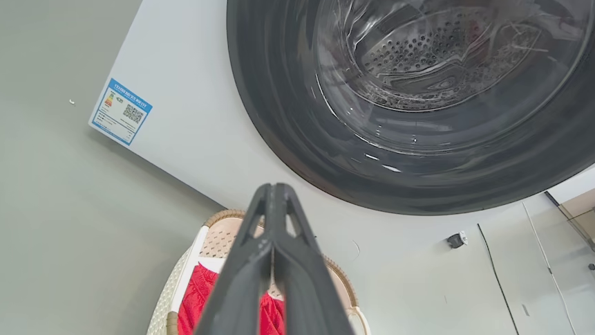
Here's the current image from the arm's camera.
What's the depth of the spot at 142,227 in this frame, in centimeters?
53.6 centimeters.
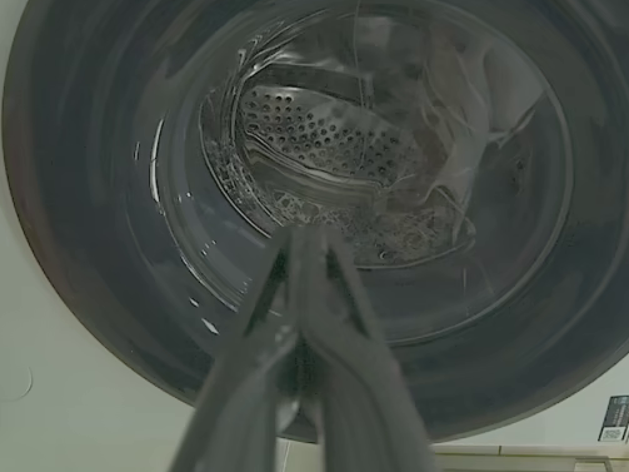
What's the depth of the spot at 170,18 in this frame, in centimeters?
37.2 centimeters.
